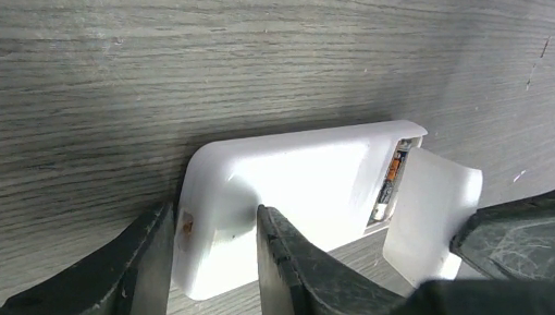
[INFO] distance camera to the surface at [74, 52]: 11 centimetres
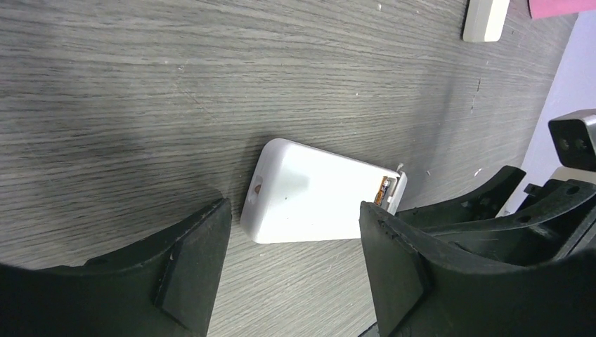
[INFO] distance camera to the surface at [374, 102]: 21 centimetres
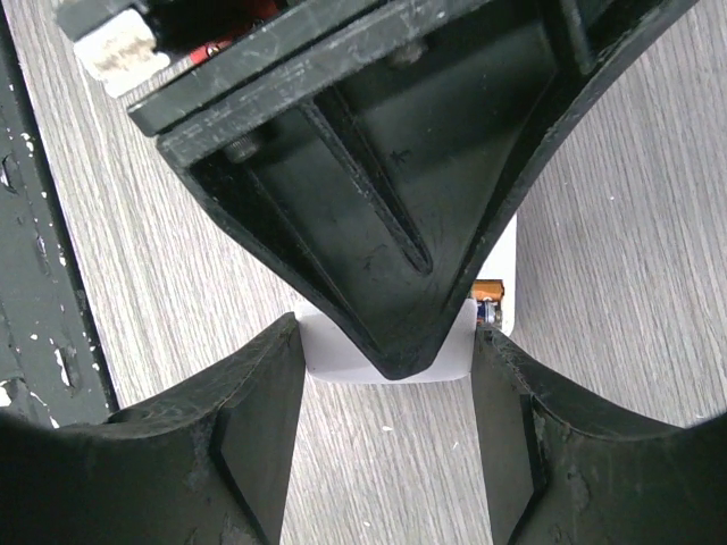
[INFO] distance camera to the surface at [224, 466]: 8 centimetres
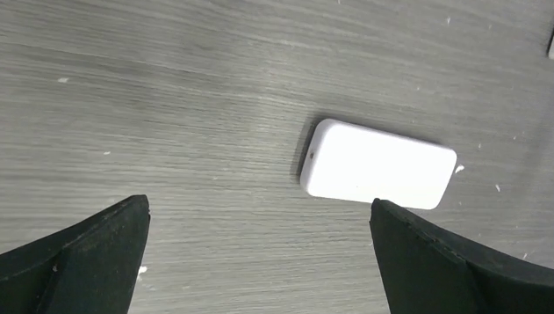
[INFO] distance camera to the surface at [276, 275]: 30 centimetres
